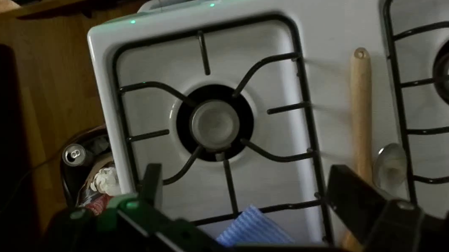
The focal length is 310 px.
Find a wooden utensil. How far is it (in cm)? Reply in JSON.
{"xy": [361, 115], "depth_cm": 36.6}
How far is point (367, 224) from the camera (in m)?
0.126
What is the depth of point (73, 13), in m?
1.279
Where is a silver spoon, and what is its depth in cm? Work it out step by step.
Location: (390, 168)
Opposite edges: (389, 144), (389, 194)
Apparent size = 194 − 144 = 50 px
Physical size ≈ 6.2 cm
Depth = focal length × physical size / apparent size = 310 × 6.2 / 50 = 38.4 cm
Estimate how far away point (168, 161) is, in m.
0.403
